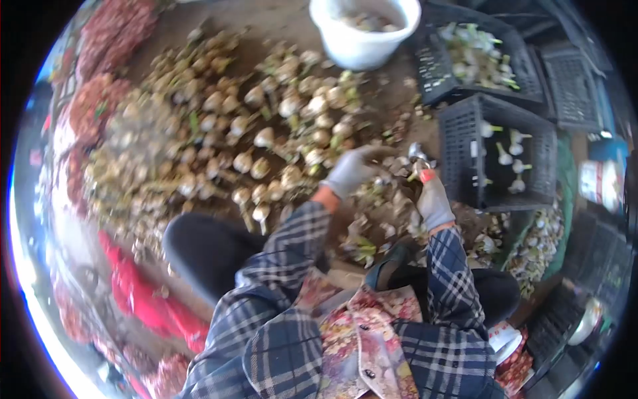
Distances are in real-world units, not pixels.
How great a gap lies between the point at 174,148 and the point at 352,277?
29.47 inches

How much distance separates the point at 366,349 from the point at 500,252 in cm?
74.6

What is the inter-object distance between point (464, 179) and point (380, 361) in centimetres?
49.4

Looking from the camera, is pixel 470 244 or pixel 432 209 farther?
pixel 470 244

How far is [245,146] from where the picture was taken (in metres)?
0.615

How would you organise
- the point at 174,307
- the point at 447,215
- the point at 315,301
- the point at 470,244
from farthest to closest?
the point at 174,307
the point at 470,244
the point at 315,301
the point at 447,215

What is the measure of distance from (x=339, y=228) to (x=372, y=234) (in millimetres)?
112

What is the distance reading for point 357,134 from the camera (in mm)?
604

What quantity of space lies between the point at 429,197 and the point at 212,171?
0.625 meters

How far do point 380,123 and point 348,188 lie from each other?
1.137 feet

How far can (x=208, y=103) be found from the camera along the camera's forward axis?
1.700ft

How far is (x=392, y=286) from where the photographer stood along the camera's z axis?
1.851 feet

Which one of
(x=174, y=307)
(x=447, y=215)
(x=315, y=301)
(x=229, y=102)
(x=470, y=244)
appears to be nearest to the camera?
(x=447, y=215)

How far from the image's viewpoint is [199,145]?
0.573m

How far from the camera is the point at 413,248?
64.0cm

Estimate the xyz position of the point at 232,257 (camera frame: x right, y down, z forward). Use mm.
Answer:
(-180, 101, 350)

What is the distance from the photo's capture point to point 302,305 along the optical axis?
0.385m

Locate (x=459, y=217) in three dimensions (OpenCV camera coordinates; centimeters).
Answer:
(48.8, 5.0, 64.8)

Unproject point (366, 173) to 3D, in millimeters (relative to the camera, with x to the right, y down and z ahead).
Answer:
(71, -56, 370)

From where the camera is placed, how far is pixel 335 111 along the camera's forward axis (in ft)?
1.853

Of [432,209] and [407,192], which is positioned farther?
[407,192]

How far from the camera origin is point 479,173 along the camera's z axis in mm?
391

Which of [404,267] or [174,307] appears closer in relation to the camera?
[404,267]
